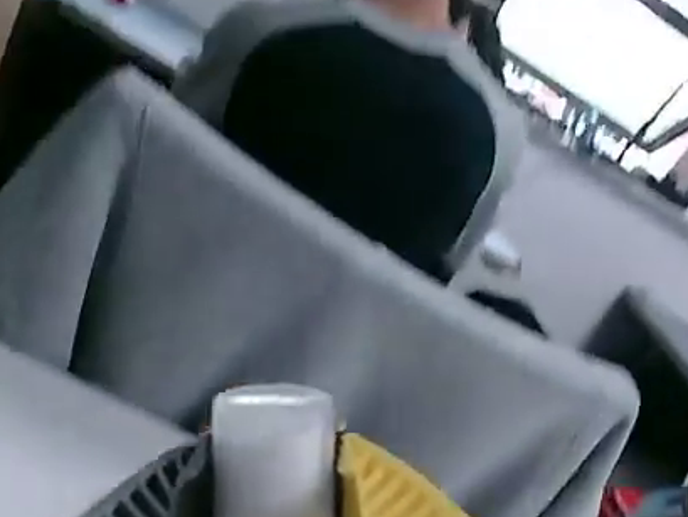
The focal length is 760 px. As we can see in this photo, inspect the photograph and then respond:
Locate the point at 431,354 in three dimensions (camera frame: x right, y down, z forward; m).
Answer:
(0.061, 0.067, 0.527)

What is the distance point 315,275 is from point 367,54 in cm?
23.1

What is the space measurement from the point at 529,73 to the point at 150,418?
5.369 ft

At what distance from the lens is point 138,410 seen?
53.1 centimetres

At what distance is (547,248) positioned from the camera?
6.891 ft

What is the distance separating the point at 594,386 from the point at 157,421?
31.4 cm

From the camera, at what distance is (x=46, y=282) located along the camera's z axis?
1.629ft

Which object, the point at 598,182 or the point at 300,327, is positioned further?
the point at 598,182

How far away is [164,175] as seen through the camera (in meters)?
0.481

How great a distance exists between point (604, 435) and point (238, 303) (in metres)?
0.291

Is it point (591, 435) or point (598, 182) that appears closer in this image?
point (591, 435)

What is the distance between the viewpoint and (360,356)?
526 millimetres

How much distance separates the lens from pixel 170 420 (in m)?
0.541

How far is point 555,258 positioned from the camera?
2109 mm

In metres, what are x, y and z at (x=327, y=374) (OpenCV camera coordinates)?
(-0.012, 0.082, 0.530)

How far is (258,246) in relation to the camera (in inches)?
19.52

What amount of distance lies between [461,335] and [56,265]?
27.6cm

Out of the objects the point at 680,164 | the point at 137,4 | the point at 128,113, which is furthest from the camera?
the point at 680,164

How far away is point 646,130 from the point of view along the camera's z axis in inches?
78.43

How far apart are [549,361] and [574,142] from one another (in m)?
1.572

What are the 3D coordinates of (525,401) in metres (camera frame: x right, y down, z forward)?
(0.130, 0.103, 0.547)

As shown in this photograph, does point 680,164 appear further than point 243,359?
Yes

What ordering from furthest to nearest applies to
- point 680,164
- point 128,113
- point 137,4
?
point 680,164 → point 137,4 → point 128,113
